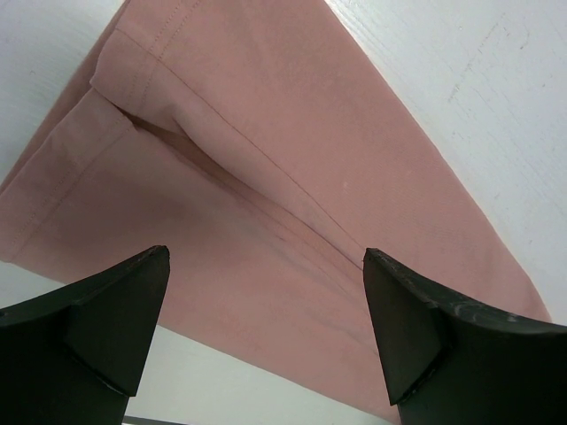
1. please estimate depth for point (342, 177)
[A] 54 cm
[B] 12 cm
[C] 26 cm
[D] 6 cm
[C]
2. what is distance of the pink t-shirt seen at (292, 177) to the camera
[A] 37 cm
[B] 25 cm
[B]
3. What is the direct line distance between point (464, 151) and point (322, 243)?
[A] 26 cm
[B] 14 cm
[B]
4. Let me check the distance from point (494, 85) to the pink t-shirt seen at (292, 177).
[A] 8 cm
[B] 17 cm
[B]
